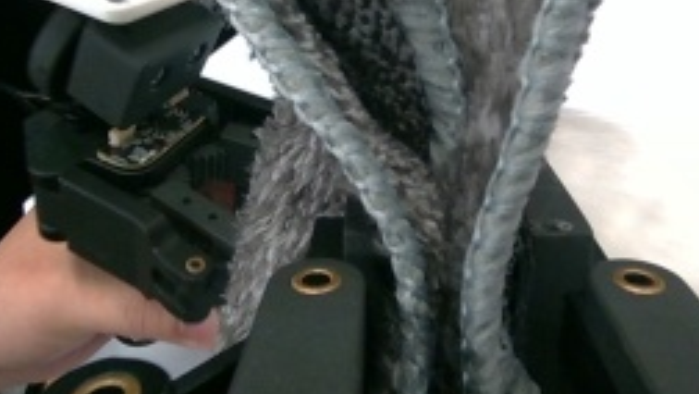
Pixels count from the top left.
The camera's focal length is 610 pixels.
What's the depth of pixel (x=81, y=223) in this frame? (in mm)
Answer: 180 mm
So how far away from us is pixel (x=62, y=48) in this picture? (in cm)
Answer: 17.0 cm
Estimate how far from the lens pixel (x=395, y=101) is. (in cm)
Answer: 9.0 cm
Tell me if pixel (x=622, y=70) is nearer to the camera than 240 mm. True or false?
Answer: false
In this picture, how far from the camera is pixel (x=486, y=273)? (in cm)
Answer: 7.4 cm
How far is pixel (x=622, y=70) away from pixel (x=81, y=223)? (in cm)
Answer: 26.2 cm
